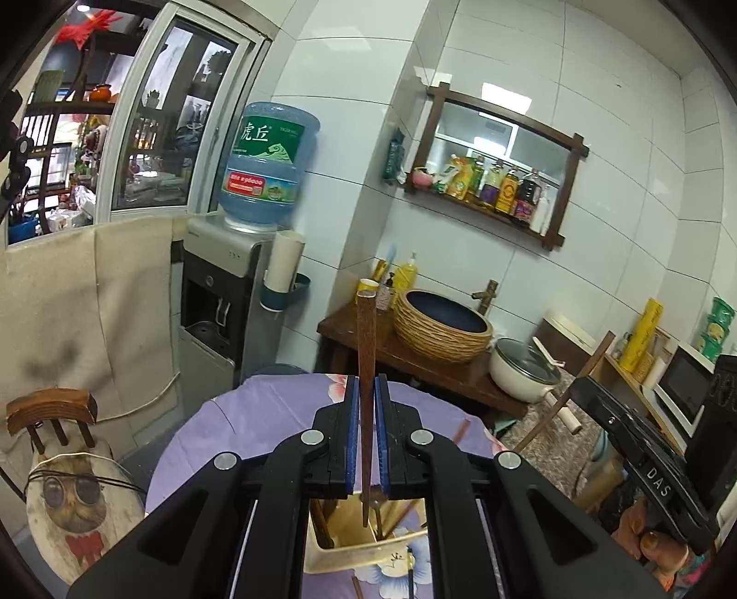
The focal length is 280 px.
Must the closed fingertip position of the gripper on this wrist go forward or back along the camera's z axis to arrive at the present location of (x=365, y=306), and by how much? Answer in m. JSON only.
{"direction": "back", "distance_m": 0.027}

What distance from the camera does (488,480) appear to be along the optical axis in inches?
2.57

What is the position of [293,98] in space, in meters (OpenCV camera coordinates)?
(-0.282, -0.800, 0.821)

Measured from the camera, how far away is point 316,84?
780 millimetres

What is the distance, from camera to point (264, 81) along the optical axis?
0.760 meters

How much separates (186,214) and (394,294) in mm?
879

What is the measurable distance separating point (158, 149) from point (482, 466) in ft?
3.536

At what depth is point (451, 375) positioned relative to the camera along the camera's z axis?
2.893ft

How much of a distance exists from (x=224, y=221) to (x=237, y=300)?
0.901ft

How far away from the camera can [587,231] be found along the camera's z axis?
0.971 metres

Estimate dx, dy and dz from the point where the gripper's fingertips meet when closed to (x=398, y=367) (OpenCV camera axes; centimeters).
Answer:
(9.9, 14.9, 77.4)

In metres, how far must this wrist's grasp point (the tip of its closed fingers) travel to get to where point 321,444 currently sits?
0.057

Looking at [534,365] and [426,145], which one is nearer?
[534,365]

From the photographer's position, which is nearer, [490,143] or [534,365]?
[534,365]

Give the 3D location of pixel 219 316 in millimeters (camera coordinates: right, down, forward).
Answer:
(-494, 20, 845)

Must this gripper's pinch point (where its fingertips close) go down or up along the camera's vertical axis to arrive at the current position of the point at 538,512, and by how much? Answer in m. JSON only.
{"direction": "down", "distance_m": 0.017}

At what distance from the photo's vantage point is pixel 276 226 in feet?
2.823

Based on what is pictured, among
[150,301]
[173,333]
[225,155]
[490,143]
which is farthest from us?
[490,143]

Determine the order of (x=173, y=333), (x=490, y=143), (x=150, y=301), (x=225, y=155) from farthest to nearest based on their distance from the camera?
(x=490, y=143) > (x=173, y=333) > (x=225, y=155) > (x=150, y=301)

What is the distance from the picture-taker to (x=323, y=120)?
0.817 metres

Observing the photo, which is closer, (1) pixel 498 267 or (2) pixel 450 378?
(2) pixel 450 378

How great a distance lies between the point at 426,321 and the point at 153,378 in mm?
1049

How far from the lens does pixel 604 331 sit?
1042 mm

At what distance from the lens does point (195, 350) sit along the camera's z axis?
90.3 cm

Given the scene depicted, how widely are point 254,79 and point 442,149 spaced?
849 millimetres

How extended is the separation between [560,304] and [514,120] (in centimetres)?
86.0

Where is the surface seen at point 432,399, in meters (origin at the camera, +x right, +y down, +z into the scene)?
(0.175, 0.243, 0.729)
